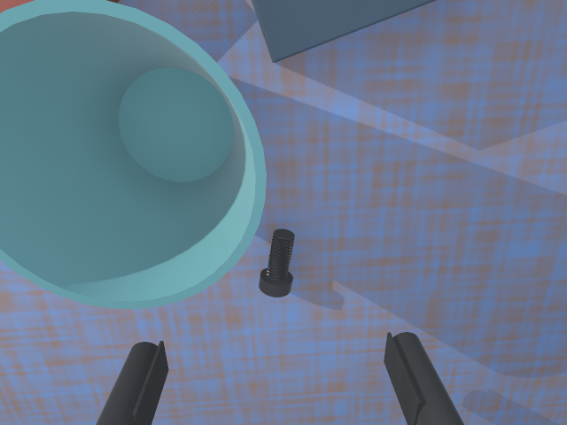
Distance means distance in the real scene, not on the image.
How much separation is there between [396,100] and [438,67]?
2.4 centimetres

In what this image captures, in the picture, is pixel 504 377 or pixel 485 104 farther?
pixel 504 377

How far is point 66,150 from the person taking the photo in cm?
13.7

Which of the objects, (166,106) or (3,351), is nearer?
(166,106)

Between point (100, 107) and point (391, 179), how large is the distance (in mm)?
144

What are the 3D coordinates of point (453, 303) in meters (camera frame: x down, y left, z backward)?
(0.057, -0.107, -0.226)

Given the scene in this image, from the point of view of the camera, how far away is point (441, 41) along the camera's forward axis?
0.17 metres

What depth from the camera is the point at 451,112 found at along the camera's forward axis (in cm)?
18.0

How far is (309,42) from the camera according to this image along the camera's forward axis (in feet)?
0.41

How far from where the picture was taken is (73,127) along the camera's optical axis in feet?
0.46

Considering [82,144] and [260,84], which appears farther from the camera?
[260,84]

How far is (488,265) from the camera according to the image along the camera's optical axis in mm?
216

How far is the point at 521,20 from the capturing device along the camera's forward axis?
0.17 meters

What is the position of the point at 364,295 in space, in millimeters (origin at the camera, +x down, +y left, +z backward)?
(51, -50, -221)

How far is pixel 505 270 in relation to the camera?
0.717ft

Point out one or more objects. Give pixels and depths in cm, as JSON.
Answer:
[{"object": "cup", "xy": [120, 157], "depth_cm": 17.0}, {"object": "bolt", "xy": [278, 266], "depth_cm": 19.3}]

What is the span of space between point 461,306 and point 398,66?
152 mm

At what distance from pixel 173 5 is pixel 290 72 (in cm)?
5.8
